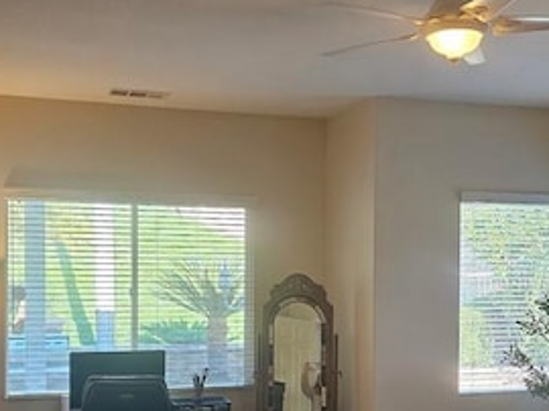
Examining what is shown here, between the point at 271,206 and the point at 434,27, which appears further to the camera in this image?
the point at 271,206

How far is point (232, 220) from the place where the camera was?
5.75 m

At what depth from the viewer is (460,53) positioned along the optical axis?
10.5 feet

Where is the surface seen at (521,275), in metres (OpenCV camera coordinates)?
(1.71, 0.49, 5.57)

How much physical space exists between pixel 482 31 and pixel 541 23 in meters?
0.21

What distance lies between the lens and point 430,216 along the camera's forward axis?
208 inches

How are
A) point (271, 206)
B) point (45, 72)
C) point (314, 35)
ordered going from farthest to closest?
point (271, 206) > point (45, 72) > point (314, 35)

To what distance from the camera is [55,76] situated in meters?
4.81

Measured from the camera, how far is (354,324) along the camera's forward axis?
539 cm

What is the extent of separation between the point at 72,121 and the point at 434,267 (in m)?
2.55

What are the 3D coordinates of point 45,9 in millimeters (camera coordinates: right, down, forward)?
(-981, -831, 3664)

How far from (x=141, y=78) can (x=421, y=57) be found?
1.61 meters

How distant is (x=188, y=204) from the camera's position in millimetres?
5611

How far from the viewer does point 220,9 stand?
12.0 feet

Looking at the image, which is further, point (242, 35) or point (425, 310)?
point (425, 310)

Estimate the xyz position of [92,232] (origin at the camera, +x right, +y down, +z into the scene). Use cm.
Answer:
(-120, 19, 544)

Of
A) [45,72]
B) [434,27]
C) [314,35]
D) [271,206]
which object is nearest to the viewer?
[434,27]

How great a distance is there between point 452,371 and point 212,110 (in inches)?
94.3

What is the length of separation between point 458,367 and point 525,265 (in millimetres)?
887

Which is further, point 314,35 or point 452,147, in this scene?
point 452,147

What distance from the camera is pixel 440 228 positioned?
17.4ft

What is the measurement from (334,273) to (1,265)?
2233 millimetres

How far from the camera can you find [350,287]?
5.48m
